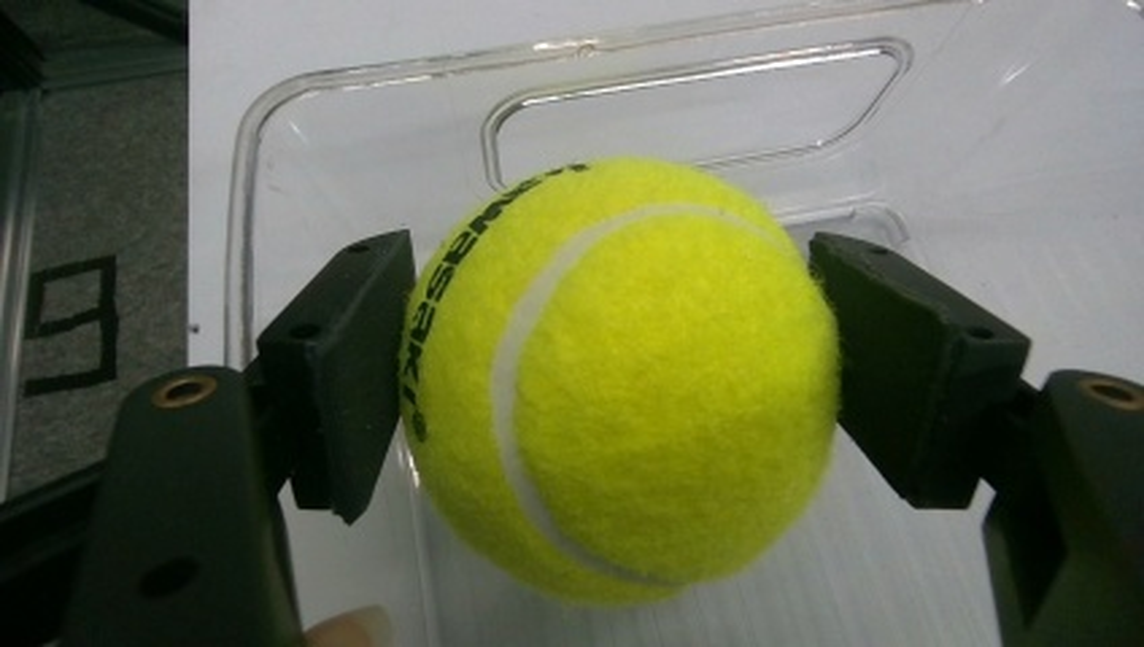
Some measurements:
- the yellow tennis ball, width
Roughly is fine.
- 0.05 m
